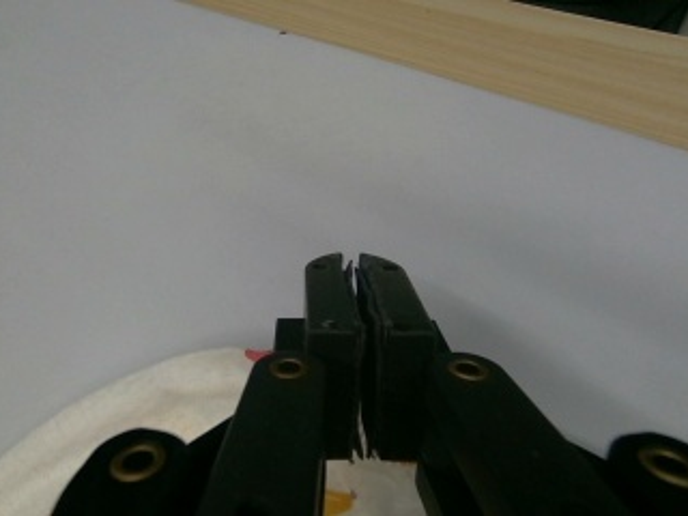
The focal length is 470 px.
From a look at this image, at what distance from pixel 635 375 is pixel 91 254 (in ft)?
0.595

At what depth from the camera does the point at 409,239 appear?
6.38 inches

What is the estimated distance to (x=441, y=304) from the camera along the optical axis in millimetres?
149

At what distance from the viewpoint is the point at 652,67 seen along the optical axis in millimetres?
230

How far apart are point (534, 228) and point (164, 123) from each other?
158 mm

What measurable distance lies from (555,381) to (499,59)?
173 millimetres

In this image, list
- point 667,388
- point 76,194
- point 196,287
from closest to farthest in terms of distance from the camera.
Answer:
point 667,388
point 196,287
point 76,194

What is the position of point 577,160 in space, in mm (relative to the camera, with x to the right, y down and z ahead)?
(83, -35, 174)

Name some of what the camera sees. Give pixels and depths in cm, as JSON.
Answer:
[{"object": "wooden strip", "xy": [545, 65], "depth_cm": 23.6}, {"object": "cloth", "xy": [115, 413], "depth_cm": 12.2}]

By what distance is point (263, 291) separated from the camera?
0.155 m

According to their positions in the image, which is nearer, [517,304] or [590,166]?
[517,304]

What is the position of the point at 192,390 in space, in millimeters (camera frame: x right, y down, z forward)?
(-41, 36, 123)

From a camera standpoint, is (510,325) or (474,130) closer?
(510,325)

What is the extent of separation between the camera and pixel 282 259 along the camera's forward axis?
0.162 metres

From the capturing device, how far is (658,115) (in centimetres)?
21.4

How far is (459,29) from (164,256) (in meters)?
0.199

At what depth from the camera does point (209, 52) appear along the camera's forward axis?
0.227 metres

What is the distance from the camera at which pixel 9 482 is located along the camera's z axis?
0.400 feet
